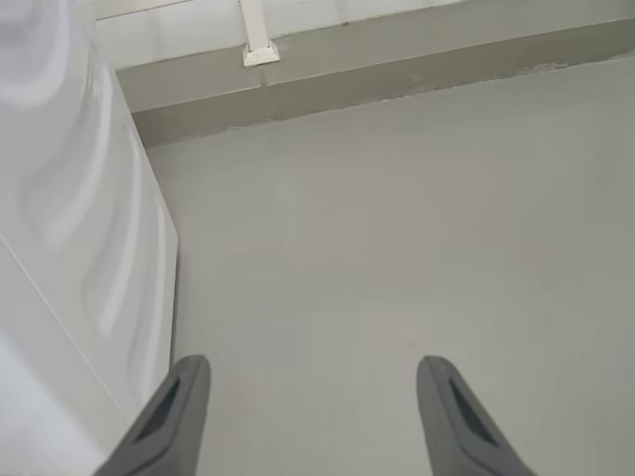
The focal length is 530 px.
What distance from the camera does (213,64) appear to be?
122.9 cm

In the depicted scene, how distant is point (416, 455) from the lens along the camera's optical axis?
49.9cm

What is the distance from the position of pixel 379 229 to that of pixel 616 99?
55.8cm

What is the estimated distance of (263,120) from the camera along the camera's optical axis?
113.3 cm

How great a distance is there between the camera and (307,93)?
111.7 centimetres

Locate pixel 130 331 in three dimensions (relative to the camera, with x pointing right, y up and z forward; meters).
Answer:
(-0.190, -0.094, 0.516)

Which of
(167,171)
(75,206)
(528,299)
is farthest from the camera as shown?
(167,171)

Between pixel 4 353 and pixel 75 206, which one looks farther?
pixel 75 206

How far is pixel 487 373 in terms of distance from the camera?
0.571 meters

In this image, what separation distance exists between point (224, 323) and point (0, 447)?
0.347 meters

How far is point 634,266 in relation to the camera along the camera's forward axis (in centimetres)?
67.3

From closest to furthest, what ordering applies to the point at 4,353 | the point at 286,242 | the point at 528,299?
the point at 4,353
the point at 528,299
the point at 286,242

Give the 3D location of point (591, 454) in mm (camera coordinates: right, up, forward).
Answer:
(264, -206, 480)

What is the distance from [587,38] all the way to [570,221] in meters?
0.548

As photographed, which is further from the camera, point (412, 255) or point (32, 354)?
point (412, 255)

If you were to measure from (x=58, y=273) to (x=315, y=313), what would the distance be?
35.8 cm

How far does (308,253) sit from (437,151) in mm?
332

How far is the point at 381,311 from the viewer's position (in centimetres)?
66.8

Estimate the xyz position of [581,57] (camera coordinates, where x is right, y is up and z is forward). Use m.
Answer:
(0.531, 0.359, 1.142)

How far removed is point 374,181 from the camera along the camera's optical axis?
909 millimetres

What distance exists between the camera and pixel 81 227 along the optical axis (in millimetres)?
450

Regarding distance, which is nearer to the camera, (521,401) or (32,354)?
(32,354)

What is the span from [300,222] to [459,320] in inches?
12.45
